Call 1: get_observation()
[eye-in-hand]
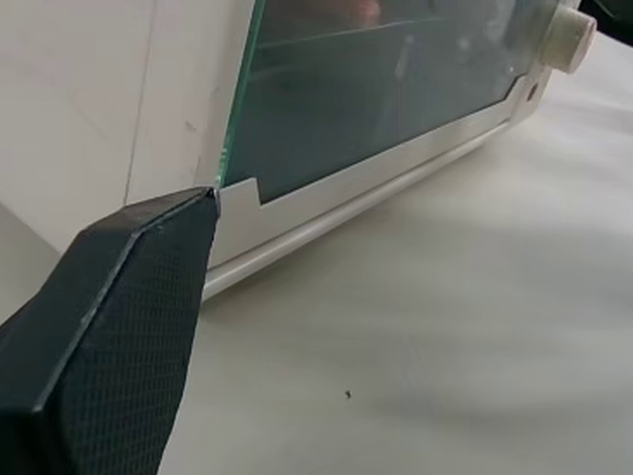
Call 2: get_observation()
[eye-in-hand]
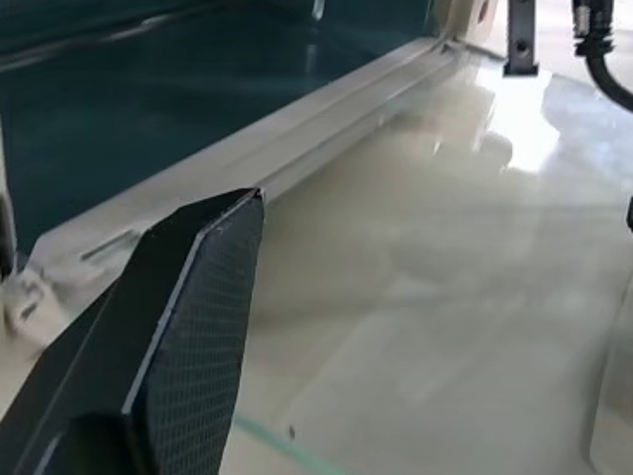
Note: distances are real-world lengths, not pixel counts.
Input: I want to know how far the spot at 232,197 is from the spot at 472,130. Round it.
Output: 9 inches
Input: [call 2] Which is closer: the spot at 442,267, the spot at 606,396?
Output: the spot at 606,396
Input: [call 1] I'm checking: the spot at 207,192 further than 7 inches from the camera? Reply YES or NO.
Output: NO
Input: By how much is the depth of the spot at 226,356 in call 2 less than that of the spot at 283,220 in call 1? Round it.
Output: 6 inches
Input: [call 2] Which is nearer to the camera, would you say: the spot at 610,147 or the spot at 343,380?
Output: the spot at 343,380
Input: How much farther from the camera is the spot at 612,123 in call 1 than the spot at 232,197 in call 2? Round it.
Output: 15 inches
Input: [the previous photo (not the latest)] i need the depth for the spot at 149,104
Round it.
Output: 7 inches
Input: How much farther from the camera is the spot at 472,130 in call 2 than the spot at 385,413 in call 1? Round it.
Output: 3 inches
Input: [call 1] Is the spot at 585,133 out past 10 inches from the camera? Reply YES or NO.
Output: YES
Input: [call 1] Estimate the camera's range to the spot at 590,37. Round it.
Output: 14 inches
